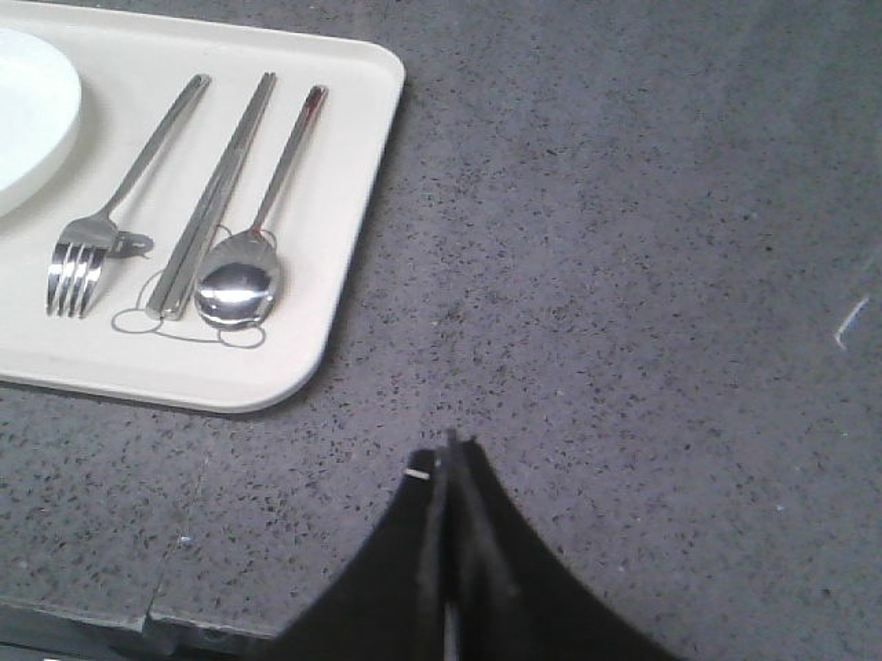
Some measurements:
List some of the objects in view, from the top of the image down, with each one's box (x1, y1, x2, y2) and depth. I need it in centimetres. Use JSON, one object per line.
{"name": "white rectangular tray", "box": [0, 0, 405, 412], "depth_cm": 42.1}
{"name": "white plate", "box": [0, 29, 81, 216], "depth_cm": 38.9}
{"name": "silver fork", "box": [45, 74, 211, 318], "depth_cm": 32.1}
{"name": "silver spoon", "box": [194, 85, 328, 330], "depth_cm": 31.3}

